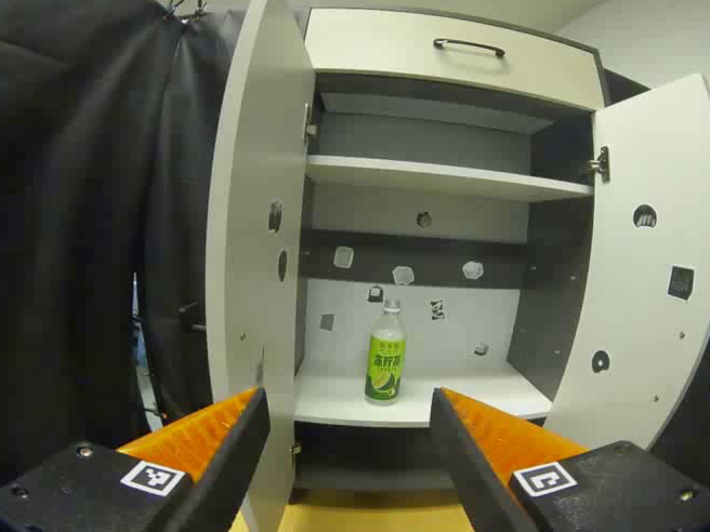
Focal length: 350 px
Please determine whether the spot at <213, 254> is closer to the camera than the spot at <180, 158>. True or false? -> true
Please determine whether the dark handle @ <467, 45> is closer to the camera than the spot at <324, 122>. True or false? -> true
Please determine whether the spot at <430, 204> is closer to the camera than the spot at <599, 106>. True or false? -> false
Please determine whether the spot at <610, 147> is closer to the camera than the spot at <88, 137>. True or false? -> true
